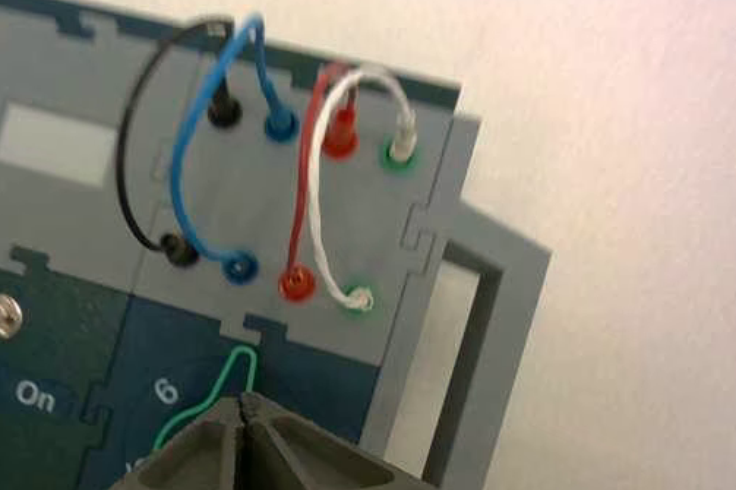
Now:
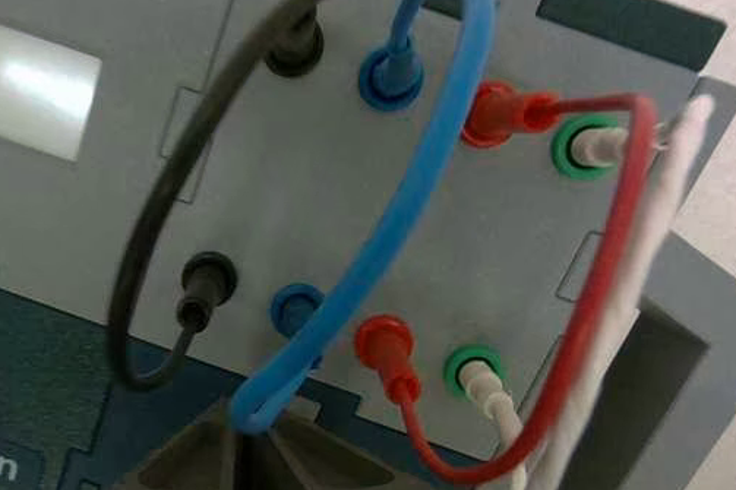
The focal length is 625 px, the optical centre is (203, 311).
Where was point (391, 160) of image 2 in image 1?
[288, 172]
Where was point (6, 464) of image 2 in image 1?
[46, 398]
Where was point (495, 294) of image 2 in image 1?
[363, 248]
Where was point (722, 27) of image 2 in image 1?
[459, 85]
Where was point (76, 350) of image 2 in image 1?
[99, 310]
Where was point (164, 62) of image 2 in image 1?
[154, 128]
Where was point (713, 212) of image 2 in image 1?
[550, 241]
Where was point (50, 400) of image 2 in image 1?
[79, 346]
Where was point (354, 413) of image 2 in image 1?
[285, 338]
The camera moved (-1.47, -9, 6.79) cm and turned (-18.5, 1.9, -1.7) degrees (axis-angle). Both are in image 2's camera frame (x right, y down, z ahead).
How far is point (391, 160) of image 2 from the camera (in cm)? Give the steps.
Same point in image 1: (288, 172)
Lens distortion: small
Without the rotation = (288, 172) rotated by (18.5, -1.9, 1.7) degrees = (285, -61)
Shift in y = -61 - 160 = -221 px
Pixels from centre = -61 - 311 = -372 px
Depth = (focal length * move down - pixels from centre * move ahead) / shift = (625 * (-9) - (-372) * 6.79) / (-221) = (-5625 - (-2525.88)) / (-221) = -3099.12 / (-221) = 14.0 cm
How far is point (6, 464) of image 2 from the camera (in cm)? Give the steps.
Same point in image 1: (46, 398)
Lens distortion: small
Without the rotation = (46, 398) rotated by (18.5, -1.9, 1.7) degrees = (23, 189)
Shift in y = 189 - 464 = -275 px
Pixels from centre = 189 - 311 = -122 px
Depth = (focal length * move down - pixels from centre * move ahead) / shift = (625 * (-9) - (-122) * 6.79) / (-275) = (-5625 - (-828.38)) / (-275) = -4796.62 / (-275) = 17.4 cm
